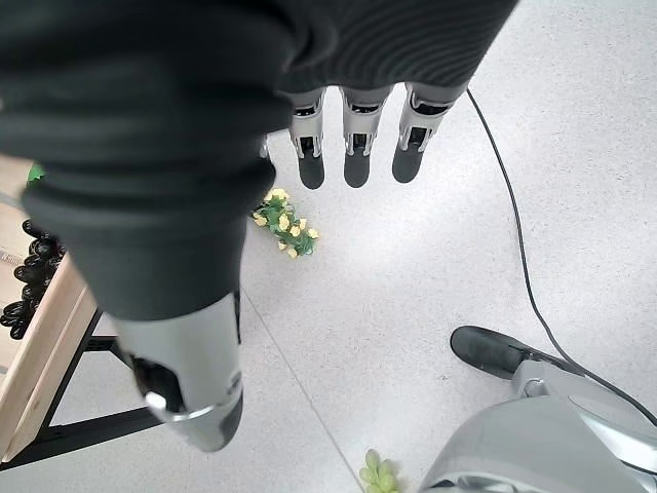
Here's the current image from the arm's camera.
- Compare the depth of pixel 145,156 and pixel 650,249. Which is farther?
- pixel 650,249
- closest to cam between pixel 65,295 and pixel 216,471?
- pixel 65,295
- Quick one: how much further out is pixel 649,243 than pixel 177,370?
- 46 centimetres
- camera to pixel 214,310 distance pls
- 7 centimetres
- Distance, pixel 216,471 to pixel 214,310?
- 88 centimetres
- How far apart, point to point, are pixel 65,295 and pixel 649,243?
- 85 centimetres
